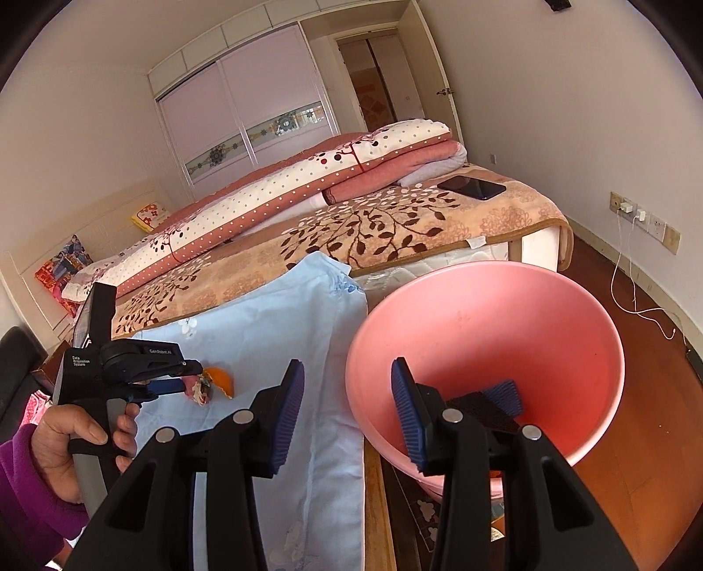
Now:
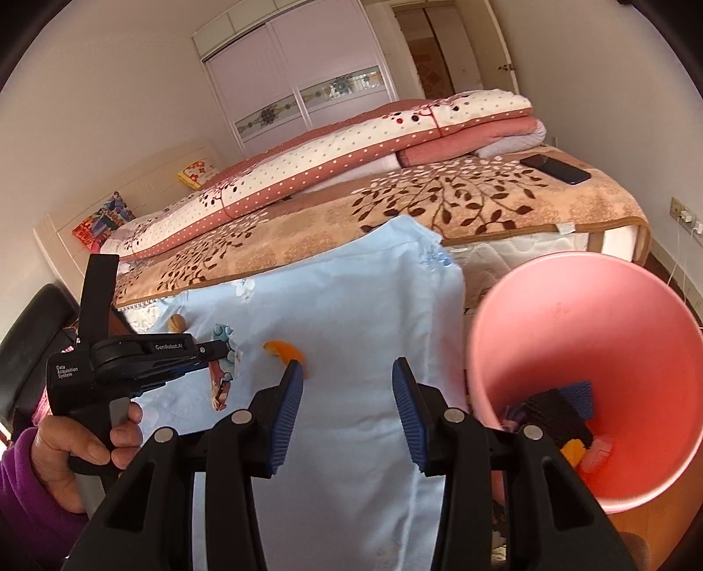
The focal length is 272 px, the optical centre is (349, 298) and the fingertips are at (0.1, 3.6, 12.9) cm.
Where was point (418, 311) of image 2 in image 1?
[324, 335]
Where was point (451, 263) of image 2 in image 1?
[354, 289]
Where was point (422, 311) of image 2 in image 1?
[327, 334]
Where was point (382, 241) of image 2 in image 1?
[299, 276]
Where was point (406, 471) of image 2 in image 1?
[304, 462]
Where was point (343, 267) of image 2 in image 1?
[268, 302]
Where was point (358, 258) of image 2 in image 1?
[280, 293]
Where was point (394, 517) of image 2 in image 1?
[297, 499]
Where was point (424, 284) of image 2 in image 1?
[331, 311]
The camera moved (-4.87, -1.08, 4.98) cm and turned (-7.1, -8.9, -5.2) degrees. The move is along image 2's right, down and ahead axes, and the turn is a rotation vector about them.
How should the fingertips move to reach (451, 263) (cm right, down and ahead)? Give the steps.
In image 1: (354, 289)
Lens distortion: too large to triangulate
Depth ≈ 27.8 cm
Right of the camera ≈ 11.0 cm
Down from the camera ≈ -3.8 cm
From the fingertips = (right, down, depth) - fingertips = (11.0, -3.8, 27.8) - (0.1, 3.6, 12.9) = (10.9, -7.4, 14.9) cm
Between the fingers? no
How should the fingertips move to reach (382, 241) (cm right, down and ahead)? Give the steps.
In image 1: (299, 276)
Lens distortion: small
With the camera's turn undone = (299, 276) rotated by (7.1, 8.9, 5.2) degrees = (345, 240)
Parallax in x = 345 - 382 = -37 px
Pixels from centre = 345 - 349 = -4 px
Depth = (focal length * move right - pixels from centre * move ahead) / parallax = (272 * (-4.87) - (-4) * 4.98) / (-37) = (-1324.64 - (-19.92)) / (-37) = -1304.72 / (-37) = 35.3 cm
Right of the camera ≈ 4.3 cm
Down from the camera ≈ -7.5 cm
From the fingertips = (right, down, depth) - fingertips = (4.3, -7.5, 35.3) - (0.1, 3.6, 12.9) = (4.2, -11.1, 22.4) cm
Between the fingers? no
